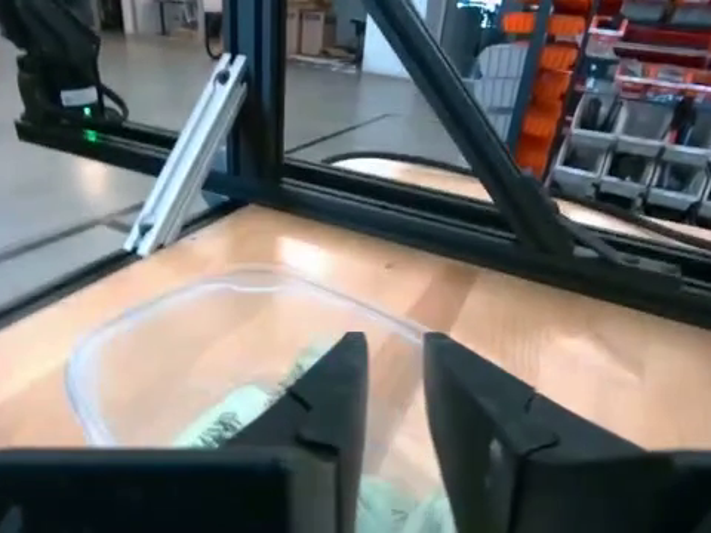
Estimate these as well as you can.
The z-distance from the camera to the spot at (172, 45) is 4.95m.
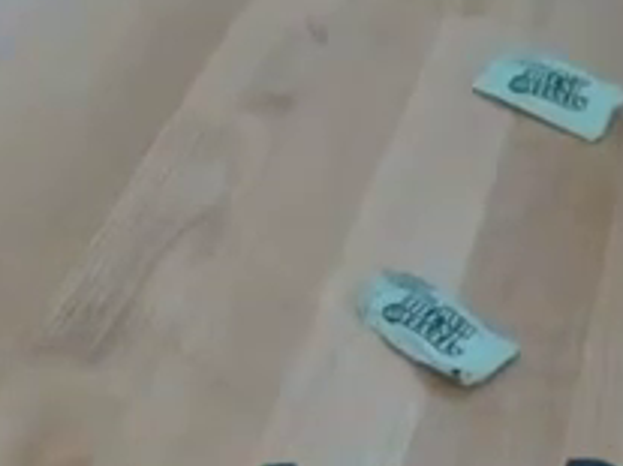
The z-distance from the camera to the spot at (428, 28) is 0.46m.
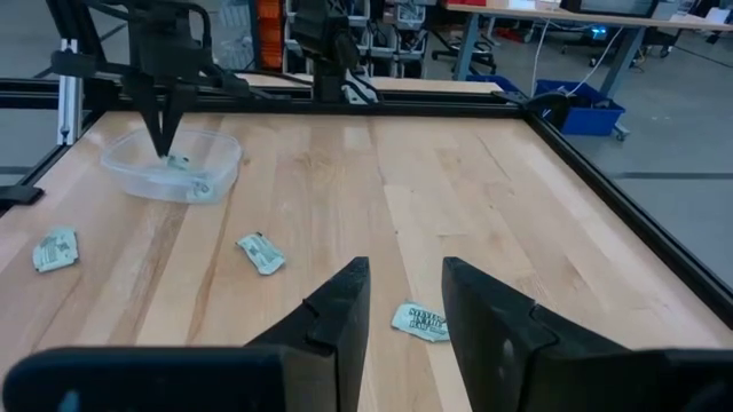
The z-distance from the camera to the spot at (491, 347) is 0.07m.
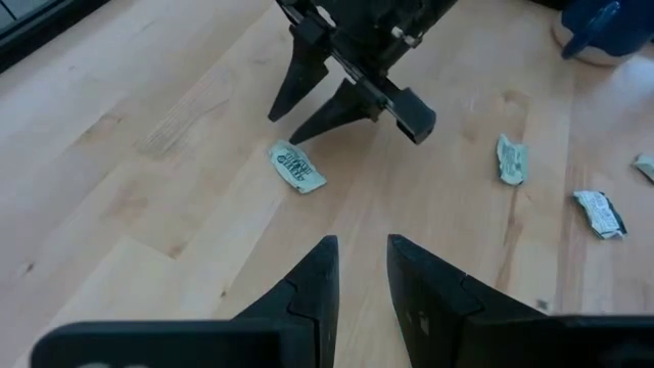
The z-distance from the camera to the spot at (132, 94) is 0.32m.
